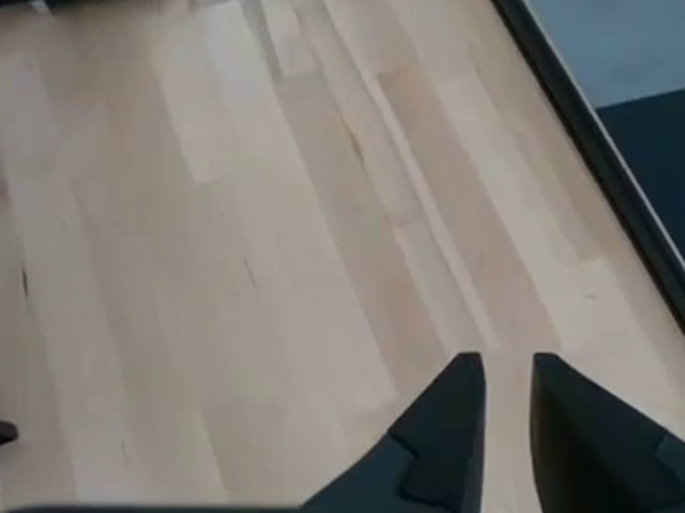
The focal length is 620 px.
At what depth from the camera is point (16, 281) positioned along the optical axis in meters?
0.53

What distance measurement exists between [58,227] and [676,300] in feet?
1.70

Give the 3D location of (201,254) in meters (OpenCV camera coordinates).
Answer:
(-0.113, -0.001, 0.534)

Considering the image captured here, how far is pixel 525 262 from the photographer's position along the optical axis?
0.51 metres

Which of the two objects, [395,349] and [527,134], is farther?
[527,134]

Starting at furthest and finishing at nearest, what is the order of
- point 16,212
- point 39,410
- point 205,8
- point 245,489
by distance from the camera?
1. point 205,8
2. point 16,212
3. point 39,410
4. point 245,489

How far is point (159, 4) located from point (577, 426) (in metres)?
0.66

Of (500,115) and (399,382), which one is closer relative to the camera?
(399,382)

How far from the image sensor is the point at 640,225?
20.02 inches

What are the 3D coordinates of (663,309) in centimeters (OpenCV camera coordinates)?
(27.2, 4.5, 48.7)

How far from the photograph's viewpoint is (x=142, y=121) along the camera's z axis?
1.935 ft

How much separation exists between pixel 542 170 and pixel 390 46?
0.645 ft

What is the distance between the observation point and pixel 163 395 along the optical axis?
48.9 centimetres

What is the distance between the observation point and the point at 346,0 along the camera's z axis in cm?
63.9

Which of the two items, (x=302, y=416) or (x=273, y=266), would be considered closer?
(x=302, y=416)

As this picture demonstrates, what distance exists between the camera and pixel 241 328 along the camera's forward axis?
1.661ft

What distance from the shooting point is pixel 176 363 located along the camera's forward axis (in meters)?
0.50

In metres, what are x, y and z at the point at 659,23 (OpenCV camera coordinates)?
(0.930, -0.688, 1.708)

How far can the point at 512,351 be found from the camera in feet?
1.58

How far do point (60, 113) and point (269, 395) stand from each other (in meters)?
0.32

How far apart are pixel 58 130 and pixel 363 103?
0.27 m

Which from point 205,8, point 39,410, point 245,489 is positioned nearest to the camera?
point 245,489

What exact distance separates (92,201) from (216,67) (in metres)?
0.17
